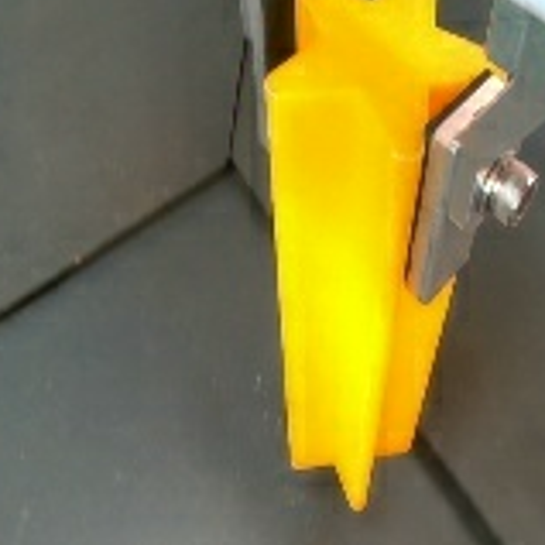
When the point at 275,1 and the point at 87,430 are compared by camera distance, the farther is the point at 87,430.
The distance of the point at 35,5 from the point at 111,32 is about 1.5 in.
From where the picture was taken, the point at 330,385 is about 7.8 in away.
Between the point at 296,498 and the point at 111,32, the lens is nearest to the point at 296,498.
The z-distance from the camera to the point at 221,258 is 13.2 in.
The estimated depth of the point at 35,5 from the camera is 12.1 in.
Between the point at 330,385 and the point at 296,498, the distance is 3.4 in.
